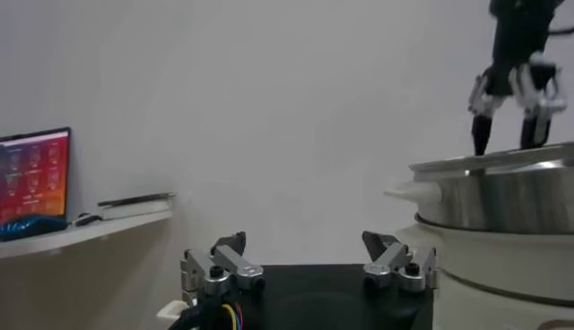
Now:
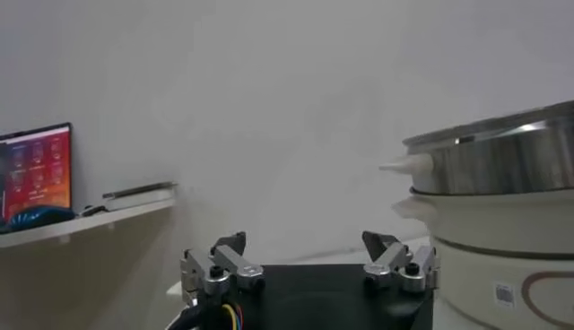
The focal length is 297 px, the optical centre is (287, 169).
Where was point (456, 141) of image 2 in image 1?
[467, 172]
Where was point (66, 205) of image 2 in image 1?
[60, 212]
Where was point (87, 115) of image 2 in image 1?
[87, 120]
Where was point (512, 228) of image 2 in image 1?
[525, 269]
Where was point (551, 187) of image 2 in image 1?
[568, 230]
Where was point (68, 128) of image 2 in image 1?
[67, 133]
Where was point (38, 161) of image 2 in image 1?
[34, 165]
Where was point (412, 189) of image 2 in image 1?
[417, 216]
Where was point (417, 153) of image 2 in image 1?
[424, 181]
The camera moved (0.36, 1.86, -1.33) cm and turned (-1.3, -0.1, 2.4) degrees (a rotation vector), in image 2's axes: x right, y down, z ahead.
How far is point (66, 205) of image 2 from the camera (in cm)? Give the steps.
Match in image 1: (60, 212)
Lens distortion: small
Corrected for the turn = (60, 212) rotated by (1.3, 0.1, -2.4) degrees = (63, 214)
Parallax in y = 214 - 205 = 9 px, too small to triangulate
Depth by eye ≈ 68.6 cm
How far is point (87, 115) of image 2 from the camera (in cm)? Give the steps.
Match in image 1: (87, 120)
Lens distortion: small
Corrected for the turn = (87, 120) rotated by (1.3, 0.1, -2.4) degrees = (85, 122)
Parallax in y = 122 - 115 = 7 px, too small to triangulate
Depth by eye ≈ 72.4 cm
